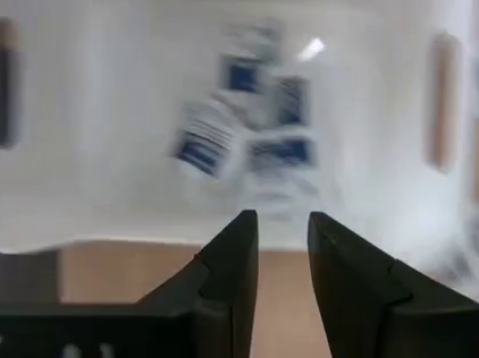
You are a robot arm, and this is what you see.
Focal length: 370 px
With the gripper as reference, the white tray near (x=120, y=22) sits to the left.
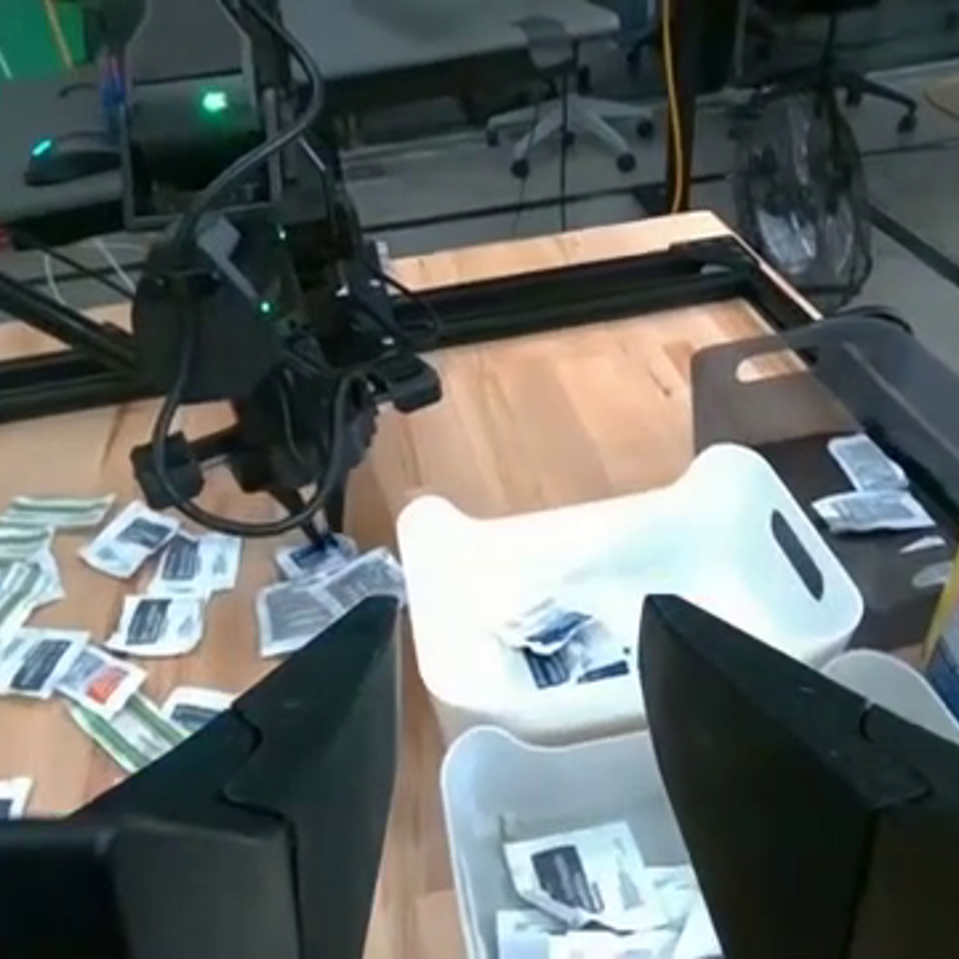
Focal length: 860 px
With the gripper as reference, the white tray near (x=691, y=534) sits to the right.
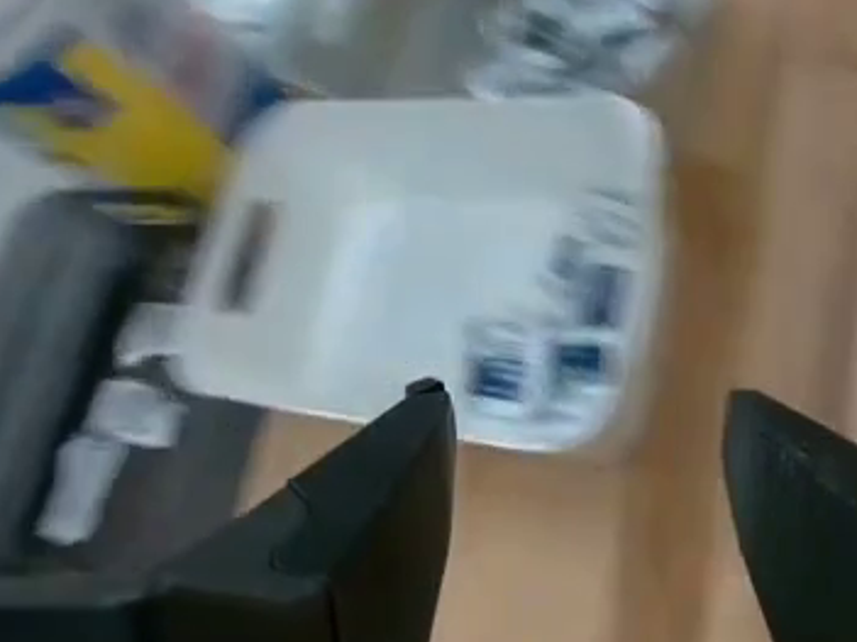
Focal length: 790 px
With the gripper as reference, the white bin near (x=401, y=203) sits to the left.
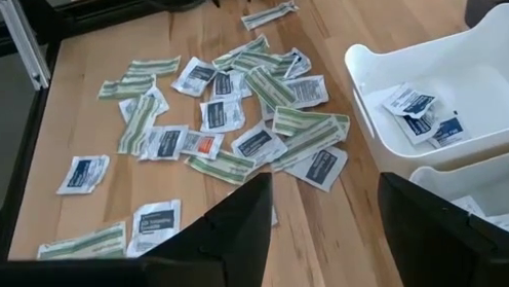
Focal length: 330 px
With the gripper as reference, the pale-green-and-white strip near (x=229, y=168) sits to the left.
